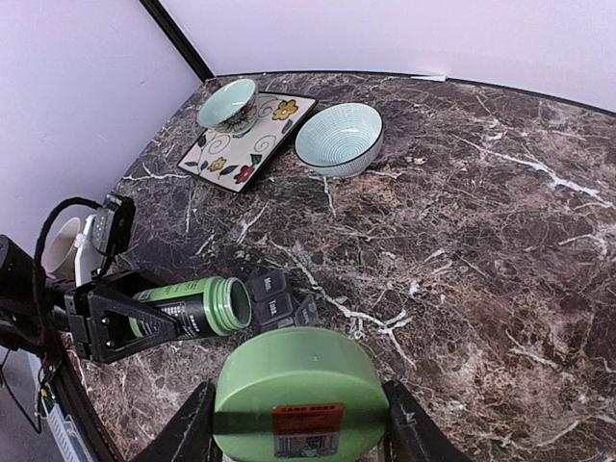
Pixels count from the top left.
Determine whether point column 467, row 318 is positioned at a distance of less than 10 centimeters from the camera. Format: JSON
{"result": false}
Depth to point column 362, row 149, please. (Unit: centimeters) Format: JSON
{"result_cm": 39.5}
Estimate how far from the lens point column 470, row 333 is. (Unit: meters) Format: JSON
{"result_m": 0.259}
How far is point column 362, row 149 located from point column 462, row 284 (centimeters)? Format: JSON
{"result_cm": 20.2}
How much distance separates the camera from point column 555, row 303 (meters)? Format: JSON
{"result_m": 0.233}
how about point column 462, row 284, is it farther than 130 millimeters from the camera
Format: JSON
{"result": true}
